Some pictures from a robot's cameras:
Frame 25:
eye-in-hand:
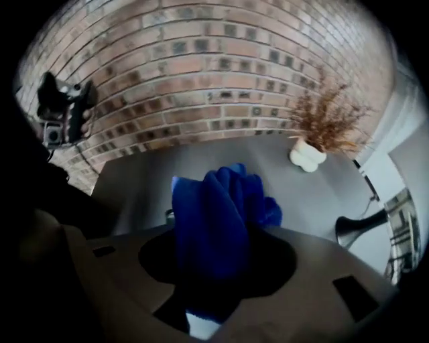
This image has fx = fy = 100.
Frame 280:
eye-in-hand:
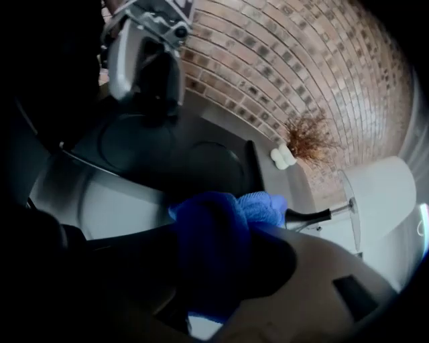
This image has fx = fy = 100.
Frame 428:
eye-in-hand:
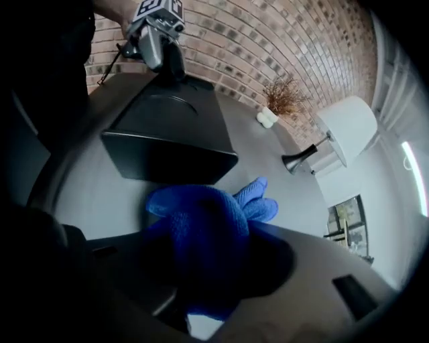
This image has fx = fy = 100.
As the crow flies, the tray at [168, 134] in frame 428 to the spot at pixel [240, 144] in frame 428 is 23.2 centimeters.
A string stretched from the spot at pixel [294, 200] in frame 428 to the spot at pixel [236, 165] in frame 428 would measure 24.1 centimeters.
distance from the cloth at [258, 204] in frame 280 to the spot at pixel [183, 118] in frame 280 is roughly 15.5 centimeters
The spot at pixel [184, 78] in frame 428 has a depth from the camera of 17.1 centimeters.
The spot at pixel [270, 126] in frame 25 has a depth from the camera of 47.2 centimeters.
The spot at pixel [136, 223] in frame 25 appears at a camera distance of 18.1 centimeters.
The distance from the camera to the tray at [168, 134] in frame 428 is 9.1 centimeters.
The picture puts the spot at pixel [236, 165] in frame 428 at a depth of 23.2 centimeters.
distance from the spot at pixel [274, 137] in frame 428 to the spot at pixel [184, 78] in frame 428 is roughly 49.0 centimeters
